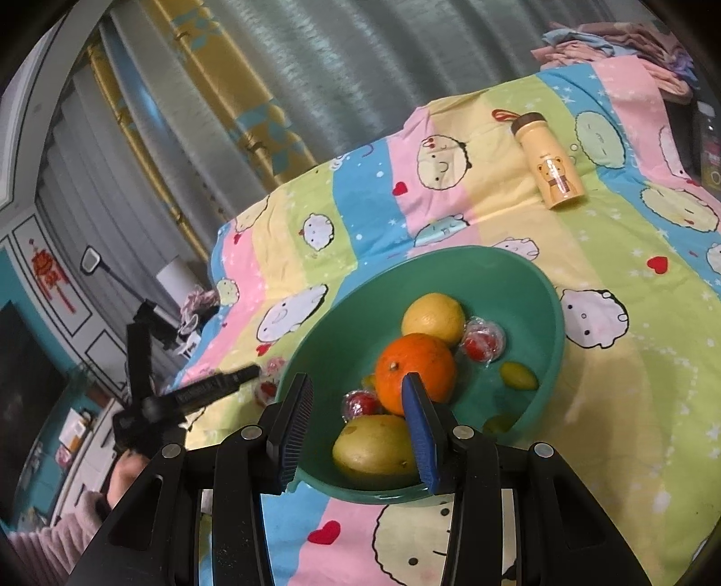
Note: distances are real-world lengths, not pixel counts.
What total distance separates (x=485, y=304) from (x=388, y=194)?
1.006 ft

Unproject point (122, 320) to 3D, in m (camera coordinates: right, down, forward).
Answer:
(-1.856, 0.096, 1.611)

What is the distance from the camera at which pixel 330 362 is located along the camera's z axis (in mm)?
255

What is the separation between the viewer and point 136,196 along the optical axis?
3.410ft

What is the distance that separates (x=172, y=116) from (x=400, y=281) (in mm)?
1222

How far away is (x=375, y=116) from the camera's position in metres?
0.74

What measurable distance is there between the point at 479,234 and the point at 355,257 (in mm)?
251

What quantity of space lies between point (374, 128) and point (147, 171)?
1.06m

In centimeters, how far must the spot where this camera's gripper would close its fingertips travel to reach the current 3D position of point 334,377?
12.8

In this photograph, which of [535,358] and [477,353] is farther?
[477,353]

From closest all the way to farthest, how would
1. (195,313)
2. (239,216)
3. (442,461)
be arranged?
1. (442,461)
2. (239,216)
3. (195,313)

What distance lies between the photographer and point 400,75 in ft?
2.06

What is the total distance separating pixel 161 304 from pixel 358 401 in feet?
5.75

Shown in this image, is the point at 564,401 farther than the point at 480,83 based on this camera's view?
No

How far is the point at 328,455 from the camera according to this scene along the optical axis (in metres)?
0.18

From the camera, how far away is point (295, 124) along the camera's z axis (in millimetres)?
813

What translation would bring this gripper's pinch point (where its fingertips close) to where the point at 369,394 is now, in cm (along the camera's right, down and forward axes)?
(0.8, 3.4, 9.2)

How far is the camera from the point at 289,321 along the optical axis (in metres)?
0.48

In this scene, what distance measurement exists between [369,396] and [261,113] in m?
1.02

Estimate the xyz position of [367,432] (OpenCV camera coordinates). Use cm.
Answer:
(0.5, 7.6, 15.8)

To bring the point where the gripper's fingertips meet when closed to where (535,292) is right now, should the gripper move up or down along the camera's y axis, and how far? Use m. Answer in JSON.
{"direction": "up", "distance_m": 0.046}

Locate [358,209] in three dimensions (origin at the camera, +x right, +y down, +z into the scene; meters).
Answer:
(0.000, -0.183, 0.492)

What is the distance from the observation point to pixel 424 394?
0.10 m

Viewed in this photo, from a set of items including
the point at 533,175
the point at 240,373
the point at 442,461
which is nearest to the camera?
the point at 442,461

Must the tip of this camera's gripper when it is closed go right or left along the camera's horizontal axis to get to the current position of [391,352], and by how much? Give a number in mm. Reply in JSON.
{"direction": "right", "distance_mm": 23}

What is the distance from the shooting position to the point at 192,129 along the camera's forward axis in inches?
31.99

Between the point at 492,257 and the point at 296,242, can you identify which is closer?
the point at 492,257
